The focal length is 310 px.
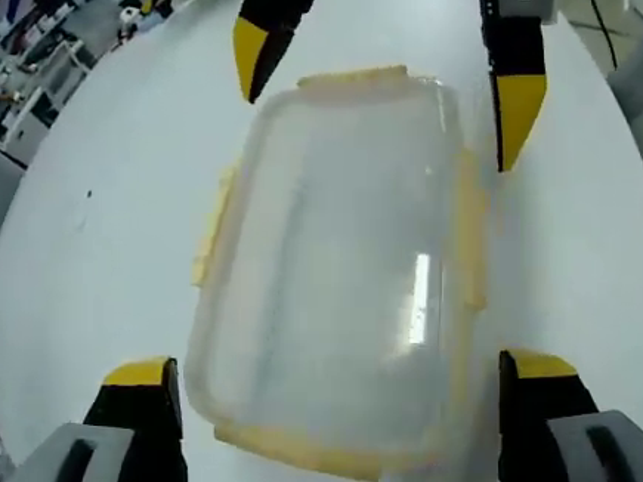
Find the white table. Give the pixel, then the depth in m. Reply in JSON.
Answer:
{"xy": [111, 243], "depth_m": 0.283}

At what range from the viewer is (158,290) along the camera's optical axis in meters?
0.235

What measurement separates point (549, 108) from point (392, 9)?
0.230 meters

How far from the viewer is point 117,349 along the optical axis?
0.227 meters

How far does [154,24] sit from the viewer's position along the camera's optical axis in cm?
61.7

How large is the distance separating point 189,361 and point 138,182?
218 millimetres

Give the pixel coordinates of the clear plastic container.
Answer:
[339,272]

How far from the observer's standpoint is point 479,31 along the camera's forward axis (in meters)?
0.240

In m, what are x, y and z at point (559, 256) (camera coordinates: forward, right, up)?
(0.149, 0.142, -0.013)

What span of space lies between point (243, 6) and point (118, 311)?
26.4 cm

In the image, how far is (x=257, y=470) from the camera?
0.512 feet

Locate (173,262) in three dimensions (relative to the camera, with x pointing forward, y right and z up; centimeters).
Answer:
(24.1, -12.3, -2.0)

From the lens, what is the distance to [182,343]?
0.683ft

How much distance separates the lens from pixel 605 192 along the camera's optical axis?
148mm

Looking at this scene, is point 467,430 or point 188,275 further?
point 188,275

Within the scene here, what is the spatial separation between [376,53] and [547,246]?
0.236 metres

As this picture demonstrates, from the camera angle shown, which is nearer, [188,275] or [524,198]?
[524,198]

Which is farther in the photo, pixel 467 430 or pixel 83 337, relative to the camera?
pixel 83 337

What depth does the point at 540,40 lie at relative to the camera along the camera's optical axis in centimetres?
7.7
